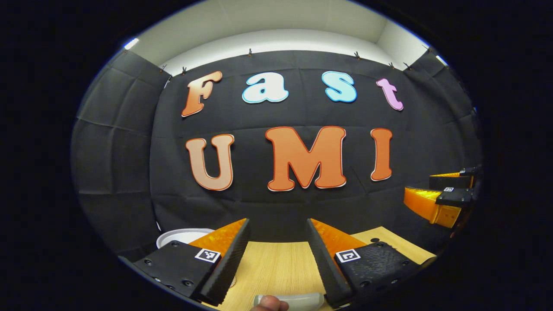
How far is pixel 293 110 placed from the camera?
1.387ft

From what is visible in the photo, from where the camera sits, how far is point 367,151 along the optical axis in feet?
1.345

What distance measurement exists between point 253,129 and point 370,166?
1.408 ft

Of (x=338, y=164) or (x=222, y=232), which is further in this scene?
(x=338, y=164)

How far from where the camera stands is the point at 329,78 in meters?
0.414

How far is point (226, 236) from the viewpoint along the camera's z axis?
0.092 metres

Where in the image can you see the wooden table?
(276,268)

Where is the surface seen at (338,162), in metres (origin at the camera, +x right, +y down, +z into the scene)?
(0.199, 0.016, 0.406)

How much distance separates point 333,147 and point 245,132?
11.28 inches

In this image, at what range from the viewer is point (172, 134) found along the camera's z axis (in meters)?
0.462

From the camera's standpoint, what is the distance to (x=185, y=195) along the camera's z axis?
1.467 feet

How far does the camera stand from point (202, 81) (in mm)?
458

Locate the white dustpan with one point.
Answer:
[298, 298]

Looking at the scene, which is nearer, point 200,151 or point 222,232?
point 222,232

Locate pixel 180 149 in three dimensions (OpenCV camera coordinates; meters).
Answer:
(-0.381, -0.038, 0.454)

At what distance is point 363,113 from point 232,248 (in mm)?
554

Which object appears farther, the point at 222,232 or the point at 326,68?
the point at 326,68

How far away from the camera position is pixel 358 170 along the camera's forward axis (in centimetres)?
40.9

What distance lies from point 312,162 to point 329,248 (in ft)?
1.141
